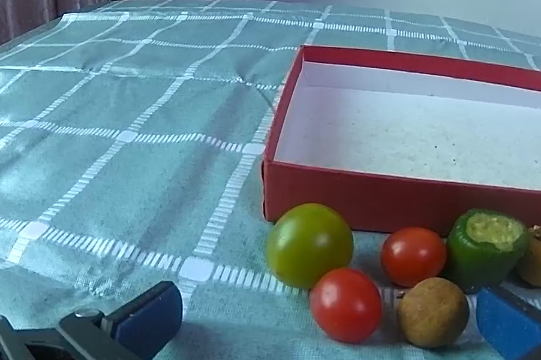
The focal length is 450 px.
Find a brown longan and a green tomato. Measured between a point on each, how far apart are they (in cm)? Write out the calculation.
Brown longan: at (433, 312), depth ≈ 15.1 cm
Green tomato: at (310, 244), depth ≈ 16.8 cm
Gap in the image plane ≈ 5.0 cm
Depth gap = 16.8 − 15.1 = 1.7 cm
Straight-line distance = √(gap in the image plane² + depth gap²) = √(5.0² + 1.7²) = 5.3 cm
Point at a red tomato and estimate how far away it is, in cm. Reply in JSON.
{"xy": [346, 306], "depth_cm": 15.2}
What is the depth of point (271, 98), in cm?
34.2
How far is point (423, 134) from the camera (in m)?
0.305
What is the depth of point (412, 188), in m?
0.199
